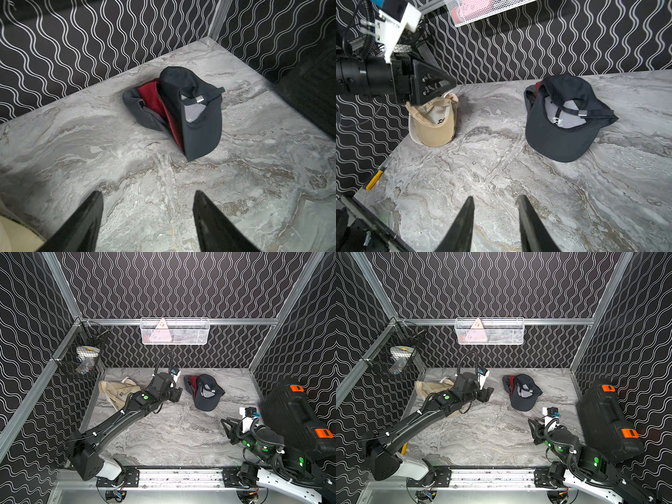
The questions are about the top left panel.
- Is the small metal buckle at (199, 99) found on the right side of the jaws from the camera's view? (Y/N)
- Y.
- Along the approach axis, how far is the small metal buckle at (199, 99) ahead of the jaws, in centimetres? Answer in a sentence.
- The approach depth from the fingertips to the small metal buckle at (199, 99) is about 31.7 centimetres.
